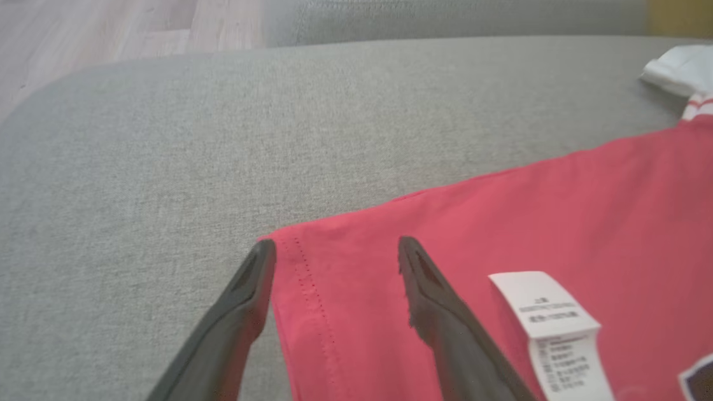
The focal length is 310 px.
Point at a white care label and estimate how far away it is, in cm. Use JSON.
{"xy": [560, 325], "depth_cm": 11.1}
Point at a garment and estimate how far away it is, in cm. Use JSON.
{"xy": [614, 217], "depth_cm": 15.0}
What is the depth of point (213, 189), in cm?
16.6
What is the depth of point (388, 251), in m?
0.142
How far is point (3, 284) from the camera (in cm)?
14.3
